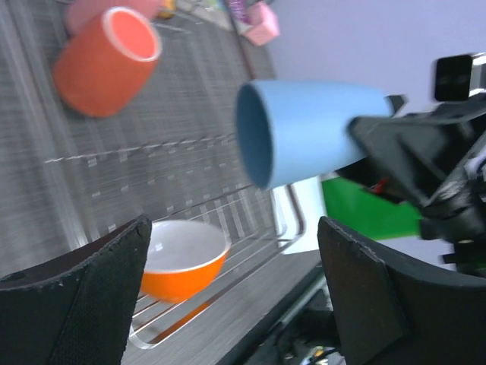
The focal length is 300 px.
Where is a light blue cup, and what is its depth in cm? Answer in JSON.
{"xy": [294, 138], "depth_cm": 18.6}
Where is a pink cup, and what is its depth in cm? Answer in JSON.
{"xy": [81, 11], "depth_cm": 33.3}
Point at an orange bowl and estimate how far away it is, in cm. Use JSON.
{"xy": [187, 250], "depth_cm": 33.6}
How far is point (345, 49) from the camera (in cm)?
72.1
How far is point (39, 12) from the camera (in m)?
0.351
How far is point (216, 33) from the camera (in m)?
0.612
